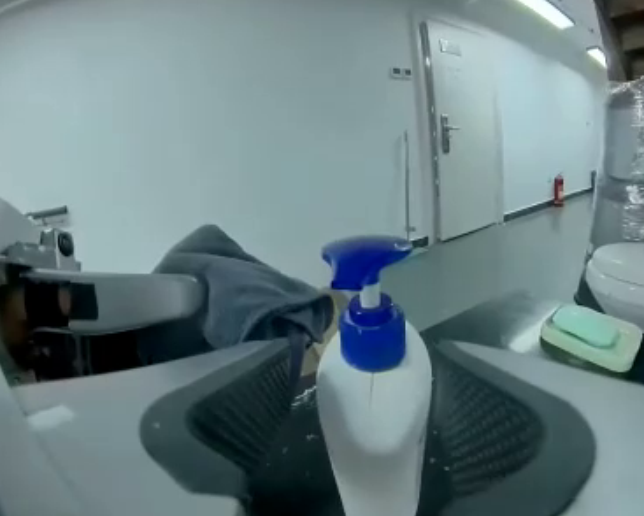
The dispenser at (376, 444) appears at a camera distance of 0.10 meters.
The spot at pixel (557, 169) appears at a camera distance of 2.62 meters.
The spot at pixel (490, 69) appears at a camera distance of 1.90 meters.
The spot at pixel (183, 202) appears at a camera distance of 1.55 meters.
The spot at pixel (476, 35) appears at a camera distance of 1.76 meters.
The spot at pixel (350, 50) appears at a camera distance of 1.55 meters.
